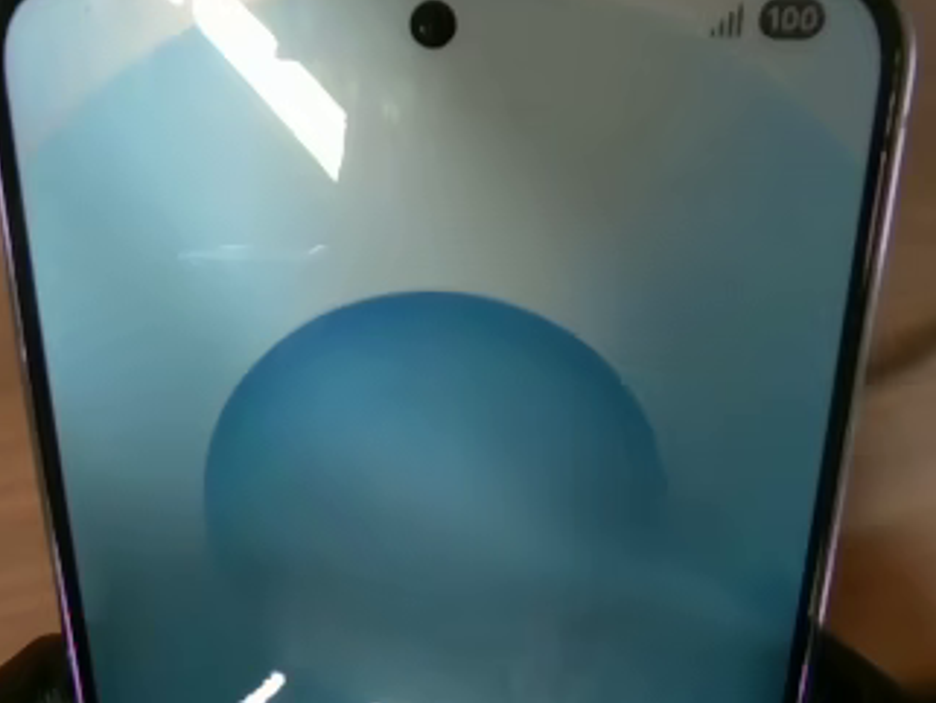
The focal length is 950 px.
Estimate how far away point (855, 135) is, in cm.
7.1
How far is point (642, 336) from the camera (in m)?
0.076
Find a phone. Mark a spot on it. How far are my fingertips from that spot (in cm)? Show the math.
Where the fingertips would meet: pixel (427, 686), depth ~ 9.5 cm
Phone: pixel (444, 193), depth ~ 7.3 cm
Forward = object depth - fingertip depth = 7.3 - 9.5 = -2.2 cm
Right of the fingertips ~ 0.2 cm
Down from the fingertips ~ -4.6 cm
Total distance = sqrt(forward**2 + right**2 + down**2) = sqrt((-2.2)**2 + 0.2**2 + (-4.6)**2) = 5.1 cm
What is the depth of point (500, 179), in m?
0.073
